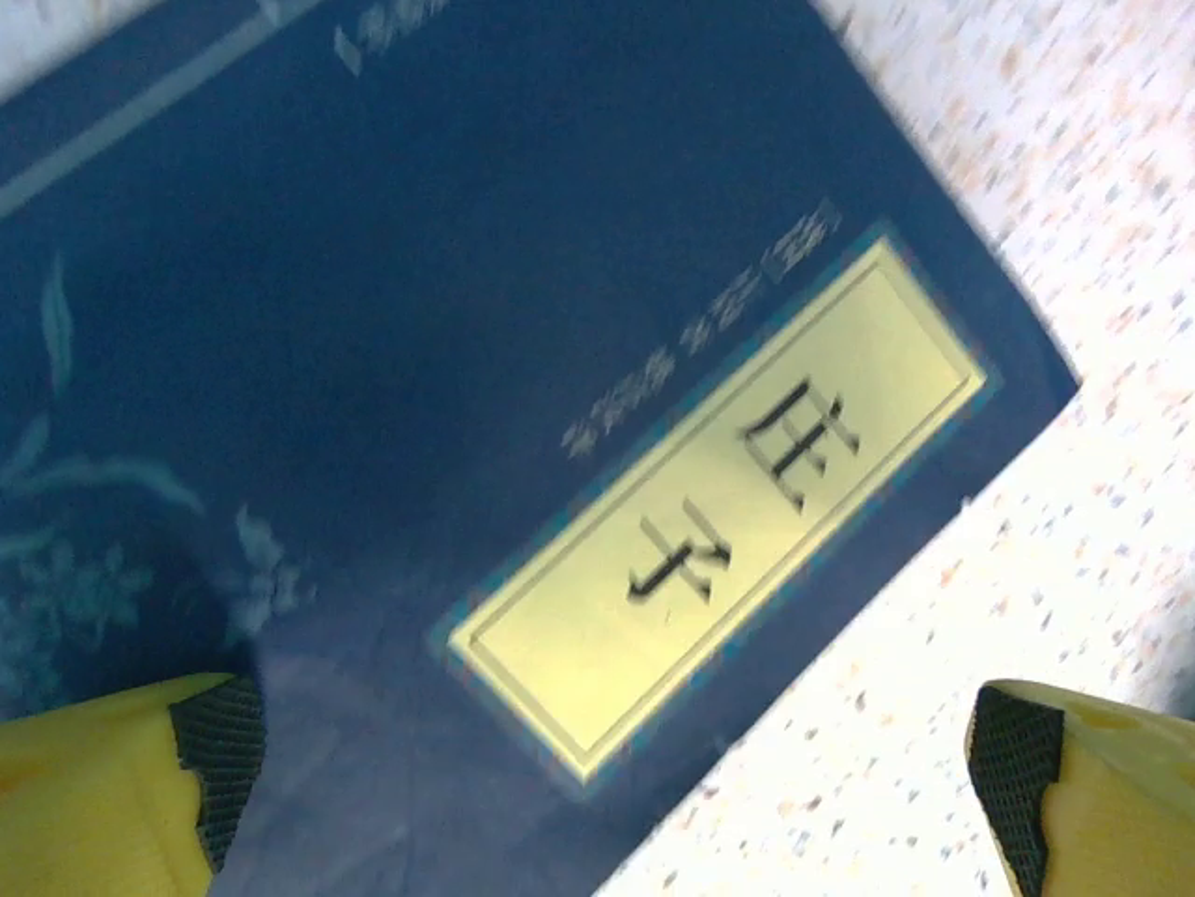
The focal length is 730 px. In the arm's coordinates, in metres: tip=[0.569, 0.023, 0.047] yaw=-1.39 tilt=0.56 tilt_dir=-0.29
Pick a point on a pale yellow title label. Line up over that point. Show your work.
Pale yellow title label: pixel (590, 636)
Where the gripper would land: (574, 681)
Error right in the image ~ 0.002 m
Error up in the image ~ 0.007 m
Image right, in the arm's axes = (cos(yaw), sin(yaw)) = (cos(-1.39), sin(-1.39)) = (0.180, -0.984)
Image up, in the arm's axes = (-sin(yaw), cos(yaw)) = (0.984, 0.180)
Move = error right * image right + error up * image up = 0.002 * (0.180, -0.984) + 0.007 * (0.984, 0.180) = (0.007, -0.001) m
Goal = tip + move = (0.569, 0.023) + (0.007, -0.001) = (0.576, 0.022) m
Length of the move = sqrt(0.007**2 + (-0.001)**2) = 0.007 m
Lined up already (within 0.02 m)? 0.007 < 0.02, so yes
